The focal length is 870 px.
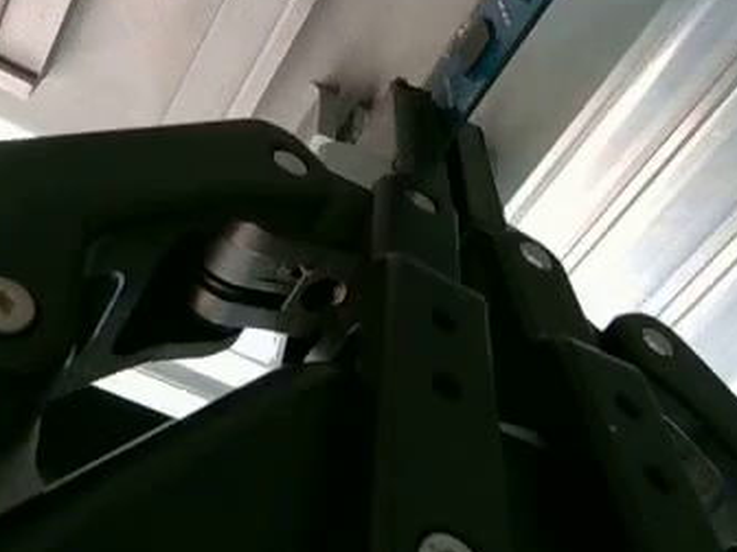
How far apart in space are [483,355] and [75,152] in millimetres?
51

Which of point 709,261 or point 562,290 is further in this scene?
point 709,261

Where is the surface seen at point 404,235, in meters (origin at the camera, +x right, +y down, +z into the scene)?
(0.005, -0.005, 0.113)

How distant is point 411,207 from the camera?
12.1cm

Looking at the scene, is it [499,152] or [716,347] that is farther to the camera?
[716,347]

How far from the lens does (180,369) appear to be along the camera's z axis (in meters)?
0.28

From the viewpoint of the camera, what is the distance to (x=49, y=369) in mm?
73

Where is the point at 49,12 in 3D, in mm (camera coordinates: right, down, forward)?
(-72, -60, 191)

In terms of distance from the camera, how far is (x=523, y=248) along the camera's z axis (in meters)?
0.13

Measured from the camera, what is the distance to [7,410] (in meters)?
0.07

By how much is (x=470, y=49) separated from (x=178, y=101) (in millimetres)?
81

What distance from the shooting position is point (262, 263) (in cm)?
11.3

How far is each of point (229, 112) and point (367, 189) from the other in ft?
0.28

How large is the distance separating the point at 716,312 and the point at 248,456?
21.8cm

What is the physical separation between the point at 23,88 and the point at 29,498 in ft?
0.52

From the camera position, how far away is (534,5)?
14.7 cm

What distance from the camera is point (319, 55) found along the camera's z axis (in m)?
0.21

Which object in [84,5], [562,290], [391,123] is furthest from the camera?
[84,5]

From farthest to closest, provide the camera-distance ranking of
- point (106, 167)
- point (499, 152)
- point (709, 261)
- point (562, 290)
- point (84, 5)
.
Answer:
point (709, 261)
point (499, 152)
point (84, 5)
point (562, 290)
point (106, 167)

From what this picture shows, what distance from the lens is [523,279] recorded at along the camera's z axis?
0.402ft

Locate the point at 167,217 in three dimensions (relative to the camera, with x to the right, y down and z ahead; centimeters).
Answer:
(-2.3, -0.7, 9.9)

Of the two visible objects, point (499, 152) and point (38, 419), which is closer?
point (38, 419)

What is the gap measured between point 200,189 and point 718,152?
6.75 inches
